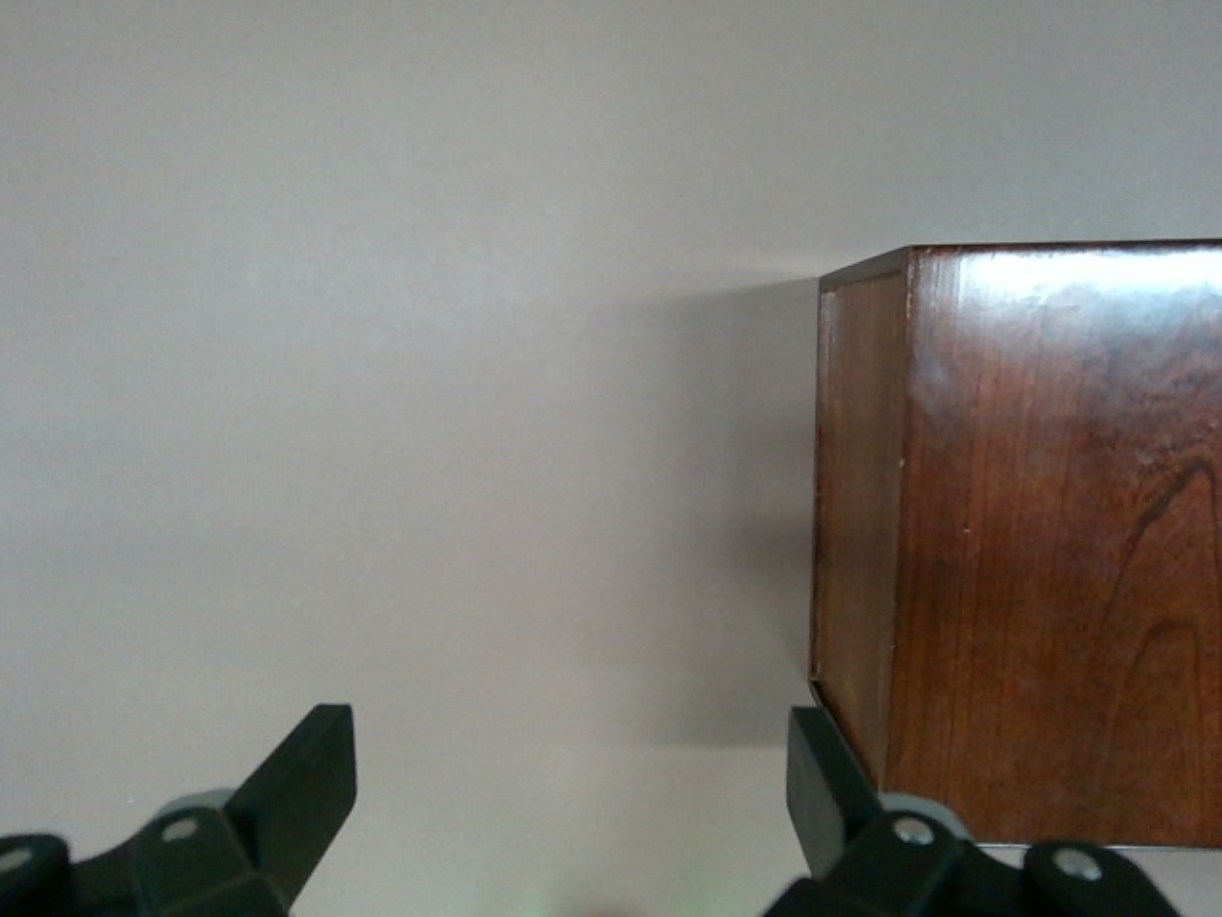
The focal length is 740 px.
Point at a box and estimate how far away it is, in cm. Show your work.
Pixel: (1051, 537)
Endpoints: (1015, 247), (1015, 841)
Size in the image = 841 - 247 = 594 px
True size ≈ 33.8 cm
Distance = focal length * true size / size in the image = 740 * 33.8 / 594 = 42.1 cm
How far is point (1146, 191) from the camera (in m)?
0.566
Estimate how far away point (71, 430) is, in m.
0.637
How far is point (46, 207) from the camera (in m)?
0.607
